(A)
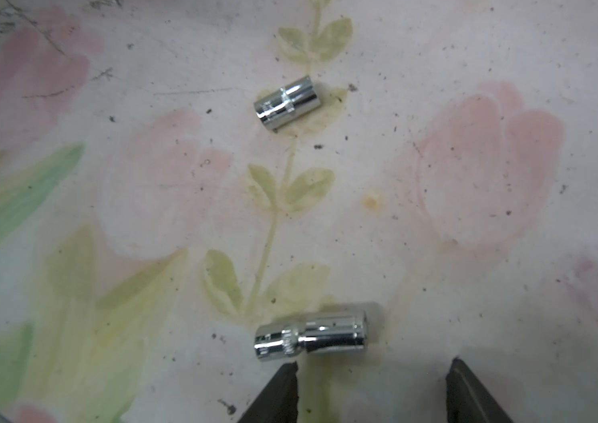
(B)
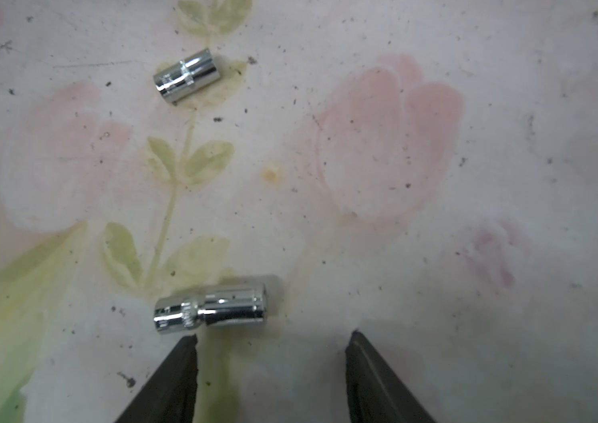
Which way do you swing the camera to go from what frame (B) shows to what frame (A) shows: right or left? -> left
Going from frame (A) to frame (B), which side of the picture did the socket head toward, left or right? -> left
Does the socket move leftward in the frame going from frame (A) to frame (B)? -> yes
